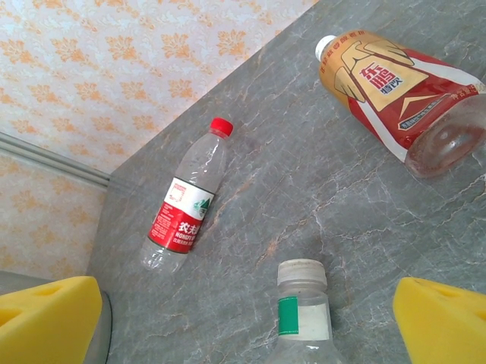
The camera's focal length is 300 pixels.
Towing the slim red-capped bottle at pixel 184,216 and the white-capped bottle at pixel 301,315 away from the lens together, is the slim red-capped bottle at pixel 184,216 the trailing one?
no
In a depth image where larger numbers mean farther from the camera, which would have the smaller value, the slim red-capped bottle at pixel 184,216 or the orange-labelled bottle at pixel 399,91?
the orange-labelled bottle
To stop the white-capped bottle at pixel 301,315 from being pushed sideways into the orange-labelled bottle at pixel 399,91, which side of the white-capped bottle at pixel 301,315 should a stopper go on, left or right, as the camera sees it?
right
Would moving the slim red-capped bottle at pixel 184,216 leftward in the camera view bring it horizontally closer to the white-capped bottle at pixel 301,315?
no
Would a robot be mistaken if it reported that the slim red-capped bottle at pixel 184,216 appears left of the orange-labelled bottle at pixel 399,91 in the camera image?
no
